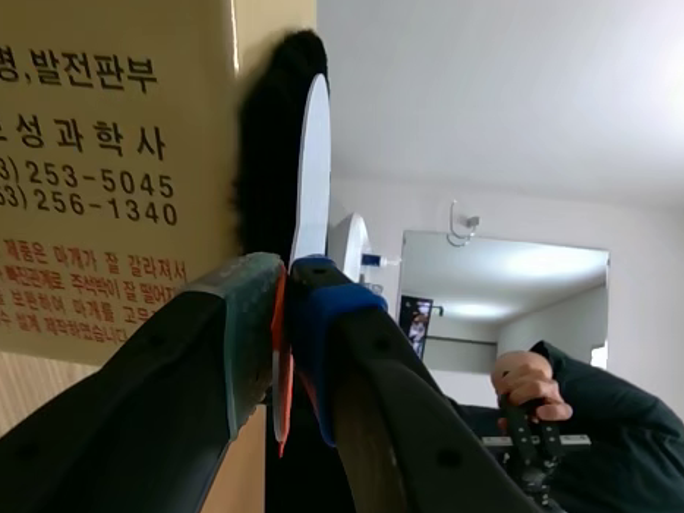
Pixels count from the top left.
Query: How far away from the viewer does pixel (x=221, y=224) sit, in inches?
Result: 5.7 in, roughly.
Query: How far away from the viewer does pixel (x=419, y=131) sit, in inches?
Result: 85.6 in, roughly.
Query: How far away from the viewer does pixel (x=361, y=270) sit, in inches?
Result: 104.9 in, roughly.
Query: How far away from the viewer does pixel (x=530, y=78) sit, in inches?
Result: 68.6 in, roughly.
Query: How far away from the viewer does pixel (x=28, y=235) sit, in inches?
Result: 6.1 in, roughly.
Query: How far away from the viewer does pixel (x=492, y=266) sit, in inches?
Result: 115.6 in, roughly.
